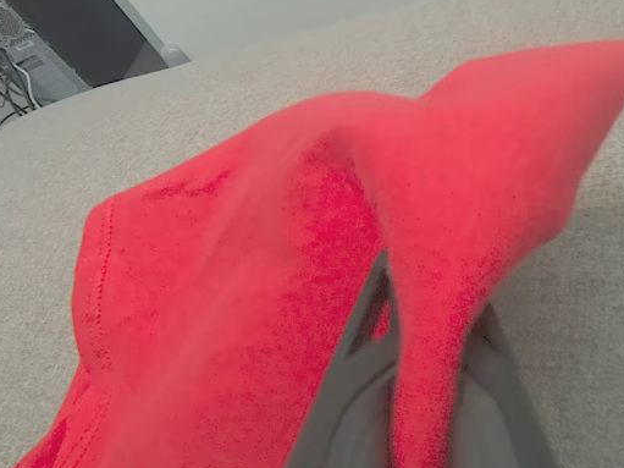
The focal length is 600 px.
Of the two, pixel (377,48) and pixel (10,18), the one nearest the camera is pixel (377,48).
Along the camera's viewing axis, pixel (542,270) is 20 cm out.
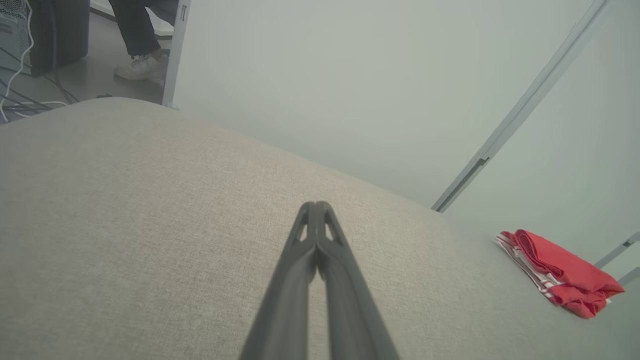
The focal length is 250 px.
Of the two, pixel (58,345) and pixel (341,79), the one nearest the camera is pixel (58,345).
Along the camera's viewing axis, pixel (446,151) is 86 cm out.
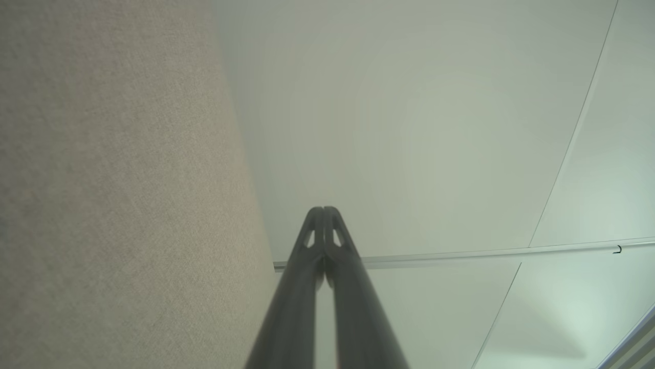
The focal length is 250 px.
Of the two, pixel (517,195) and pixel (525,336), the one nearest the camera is pixel (517,195).
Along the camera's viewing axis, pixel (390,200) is 87 cm out.
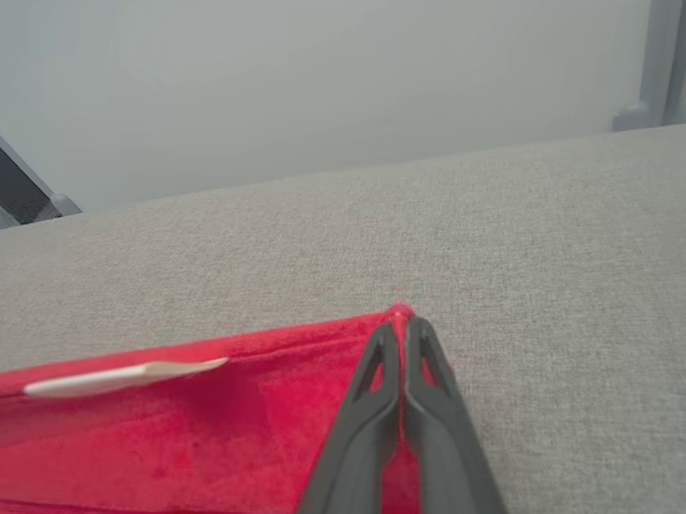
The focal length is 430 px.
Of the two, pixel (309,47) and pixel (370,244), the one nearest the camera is pixel (370,244).
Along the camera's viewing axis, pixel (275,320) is 22 cm out.
